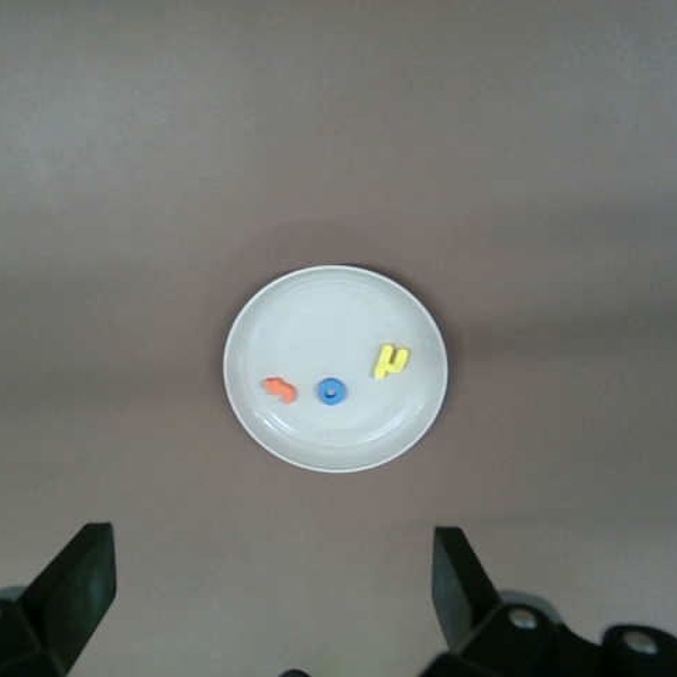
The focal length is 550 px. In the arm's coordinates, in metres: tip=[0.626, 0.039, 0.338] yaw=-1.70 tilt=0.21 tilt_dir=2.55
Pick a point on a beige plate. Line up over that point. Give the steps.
Beige plate: pixel (326, 303)
Spot straight below the gripper: (334, 295)
Gap right in the image: about -0.007 m
Gap up in the image: about -0.008 m
Image right, in the arm's axes = (cos(yaw), sin(yaw)) = (cos(-1.70), sin(-1.70)) = (-0.129, -0.992)
Image up, in the arm's axes = (-sin(yaw), cos(yaw)) = (0.992, -0.129)
Move = gap right * image right + gap up * image up = -0.007 * (-0.129, -0.992) + (-0.008) * (0.992, -0.129) = (-0.007, 0.008) m
Goal = tip + move = (0.626, 0.039) + (-0.007, 0.008) = (0.619, 0.047) m
Distance to move = sqrt((-0.007)^2 + 0.008^2) = 0.011 m
Already lined up (within 0.02 m)? 0.011 < 0.02, so yes
